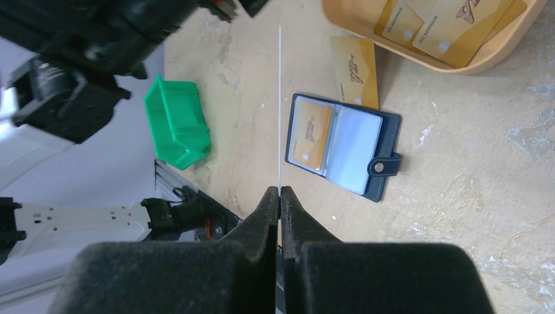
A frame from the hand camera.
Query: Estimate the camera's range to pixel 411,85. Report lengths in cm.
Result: about 29.0 centimetres
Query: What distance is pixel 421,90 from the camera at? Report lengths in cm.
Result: about 28.4 centimetres
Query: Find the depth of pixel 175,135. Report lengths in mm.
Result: about 547 millimetres
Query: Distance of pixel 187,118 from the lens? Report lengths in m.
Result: about 0.582 metres
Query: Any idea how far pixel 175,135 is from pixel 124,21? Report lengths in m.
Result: about 0.340 metres
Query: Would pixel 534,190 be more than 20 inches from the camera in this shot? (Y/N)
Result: N
